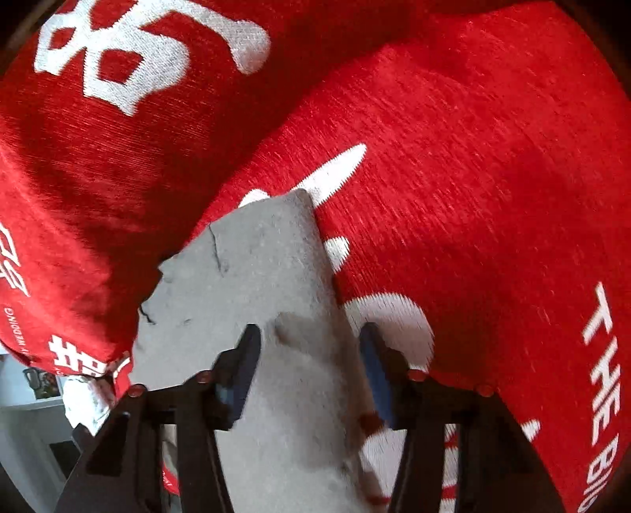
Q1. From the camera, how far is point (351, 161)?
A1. Depth: 129 mm.

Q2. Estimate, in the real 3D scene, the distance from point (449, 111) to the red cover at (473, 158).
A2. I'd say 33 mm.

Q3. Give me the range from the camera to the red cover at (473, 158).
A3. Roughly 91 mm from the viewpoint.

